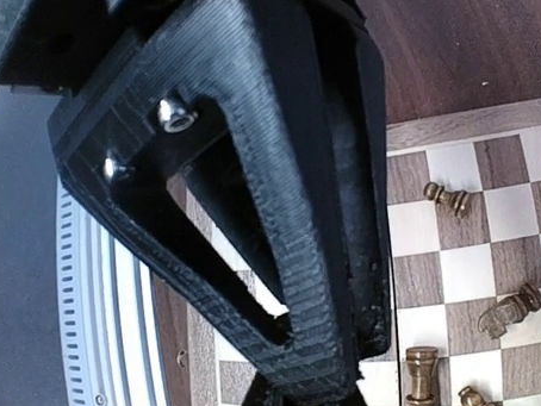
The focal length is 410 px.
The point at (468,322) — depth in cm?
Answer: About 20.0 cm
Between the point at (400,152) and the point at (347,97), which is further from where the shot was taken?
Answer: The point at (400,152)
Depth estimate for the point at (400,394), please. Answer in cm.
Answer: About 20.6 cm
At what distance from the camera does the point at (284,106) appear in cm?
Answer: About 6.0 cm
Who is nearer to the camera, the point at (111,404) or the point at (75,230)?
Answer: The point at (111,404)
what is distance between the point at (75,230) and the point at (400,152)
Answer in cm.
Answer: About 31.3 cm
